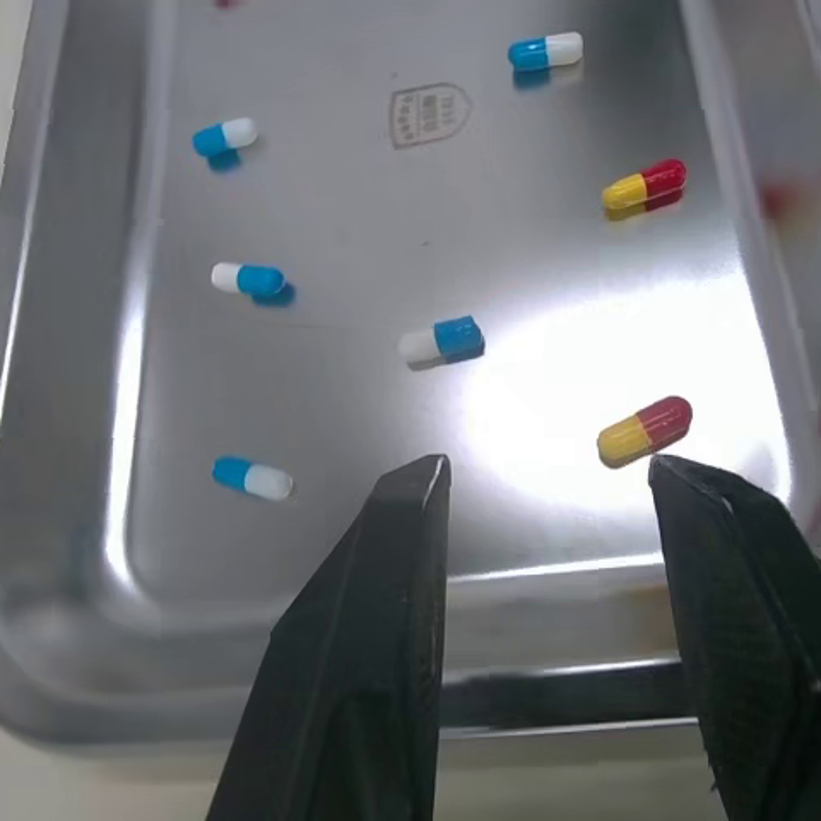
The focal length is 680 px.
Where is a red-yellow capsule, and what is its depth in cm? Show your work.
Location: (643, 433)
Edges: (598, 456), (692, 409)
Size in the image = √((692 - 598)² + (456 - 409)²) = 105 px
Actual size ≈ 2.2 cm
Distance from the camera = focal length × actual size / size in the image = 680 × 2.2 / 105 = 14.2 cm
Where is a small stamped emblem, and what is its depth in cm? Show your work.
Location: (425, 117)
Edges: (391, 121), (468, 107)
Size in the image = √((468 - 391)² + (121 - 107)²) = 78 px
Actual size ≈ 2.2 cm
Distance from the camera = focal length × actual size / size in the image = 680 × 2.2 / 78 = 19.2 cm
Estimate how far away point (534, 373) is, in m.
0.156
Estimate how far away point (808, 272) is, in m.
0.143
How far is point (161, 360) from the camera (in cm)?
17.8
